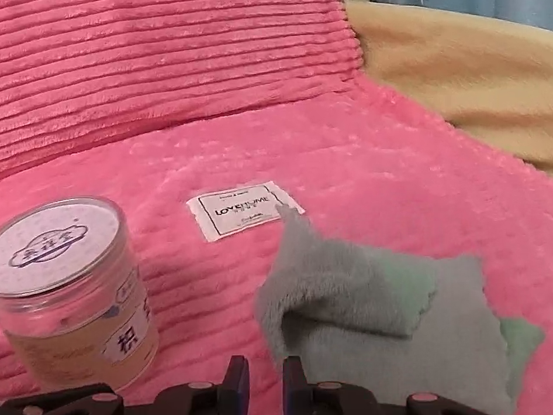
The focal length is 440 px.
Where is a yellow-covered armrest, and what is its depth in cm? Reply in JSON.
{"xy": [543, 101], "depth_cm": 38.1}
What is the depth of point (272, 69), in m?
0.58
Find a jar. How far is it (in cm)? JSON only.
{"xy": [69, 288], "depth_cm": 17.1}
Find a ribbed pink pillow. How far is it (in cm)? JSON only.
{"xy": [64, 31], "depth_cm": 43.6}
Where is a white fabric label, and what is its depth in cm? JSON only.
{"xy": [245, 209], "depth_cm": 35.9}
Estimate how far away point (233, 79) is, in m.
0.56
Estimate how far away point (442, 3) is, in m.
0.65
